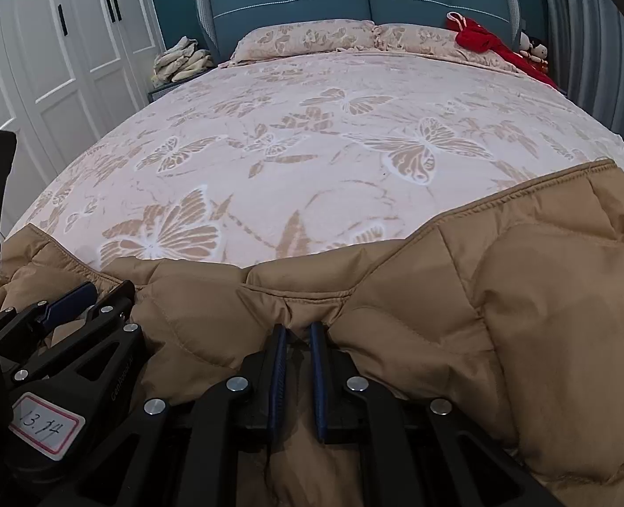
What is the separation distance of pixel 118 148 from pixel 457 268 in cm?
56.5

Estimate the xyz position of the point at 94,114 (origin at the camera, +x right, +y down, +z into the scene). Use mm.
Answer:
(-1105, -734, 925)

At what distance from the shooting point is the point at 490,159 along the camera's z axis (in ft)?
0.740

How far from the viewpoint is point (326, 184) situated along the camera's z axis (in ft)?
0.705

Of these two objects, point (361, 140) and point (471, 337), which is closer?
point (471, 337)

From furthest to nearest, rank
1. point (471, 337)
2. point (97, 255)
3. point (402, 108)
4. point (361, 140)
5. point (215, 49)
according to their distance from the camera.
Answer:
point (215, 49), point (402, 108), point (361, 140), point (97, 255), point (471, 337)

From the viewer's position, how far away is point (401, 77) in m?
0.494

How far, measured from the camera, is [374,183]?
20.8 centimetres

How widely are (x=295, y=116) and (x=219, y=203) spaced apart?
202mm

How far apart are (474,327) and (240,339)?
0.094 metres

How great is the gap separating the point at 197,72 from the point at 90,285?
1602 millimetres

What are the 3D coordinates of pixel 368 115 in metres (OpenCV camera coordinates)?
(0.076, -0.181, 0.319)

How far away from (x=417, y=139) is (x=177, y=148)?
1.009ft

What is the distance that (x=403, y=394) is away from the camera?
0.268 ft

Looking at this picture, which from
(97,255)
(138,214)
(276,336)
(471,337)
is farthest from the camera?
(138,214)

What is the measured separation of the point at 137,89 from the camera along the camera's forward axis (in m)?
1.193

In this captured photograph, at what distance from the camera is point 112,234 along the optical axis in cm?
21.2

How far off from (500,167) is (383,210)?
15.3 centimetres

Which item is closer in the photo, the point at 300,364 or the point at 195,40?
the point at 300,364

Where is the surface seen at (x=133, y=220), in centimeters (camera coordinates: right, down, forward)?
(-17.1, -3.3, 22.1)

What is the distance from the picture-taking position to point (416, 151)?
242 mm

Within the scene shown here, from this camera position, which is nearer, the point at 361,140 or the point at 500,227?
the point at 500,227

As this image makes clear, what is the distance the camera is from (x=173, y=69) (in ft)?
3.951
